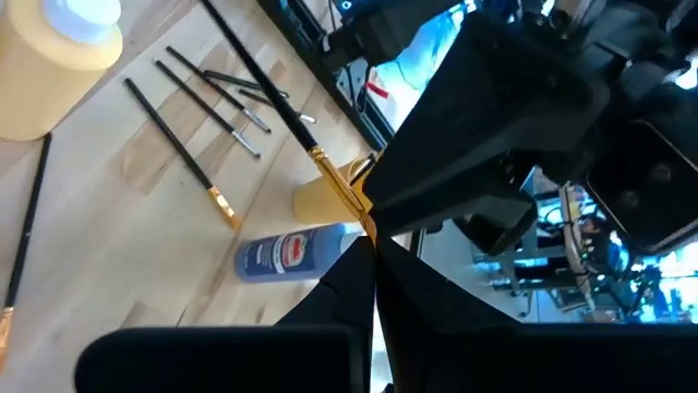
Looking at this photo, what's the depth of the surface at column 167, row 84? Roughly 368 millimetres.
i need the depth for the surface at column 317, row 258 It's about 317 millimetres away.
Checking: how far is the surface at column 167, row 84 from the surface at column 317, row 258? They're about 241 millimetres apart.
How far does the surface at column 215, row 266 sit from the surface at column 240, row 117? 183 millimetres
Of the two, the surface at column 240, row 117 and the surface at column 215, row 266, which is closest to the camera? The surface at column 215, row 266 is nearer the lens.
The surface at column 180, row 66 or the surface at column 490, row 84: which one is nearer the camera? It looks like the surface at column 490, row 84 is nearer.
Please tell me the depth of the surface at column 558, row 80 as seen from the camera. Roughly 115 millimetres from the viewpoint.
